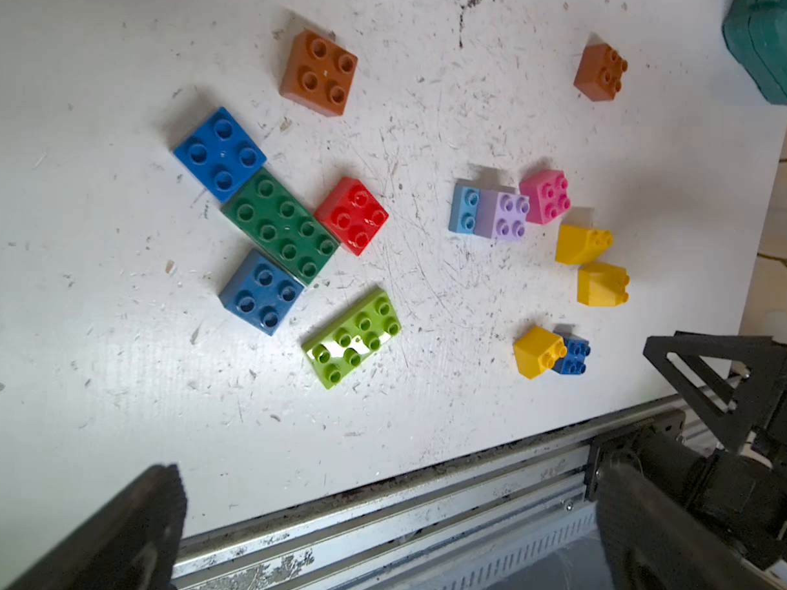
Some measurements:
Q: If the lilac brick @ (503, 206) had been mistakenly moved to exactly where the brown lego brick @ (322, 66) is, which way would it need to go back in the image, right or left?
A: Right
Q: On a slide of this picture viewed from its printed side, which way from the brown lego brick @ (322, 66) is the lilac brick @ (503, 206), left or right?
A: Right
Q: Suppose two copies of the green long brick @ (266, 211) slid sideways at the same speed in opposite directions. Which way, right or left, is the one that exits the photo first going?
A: Left
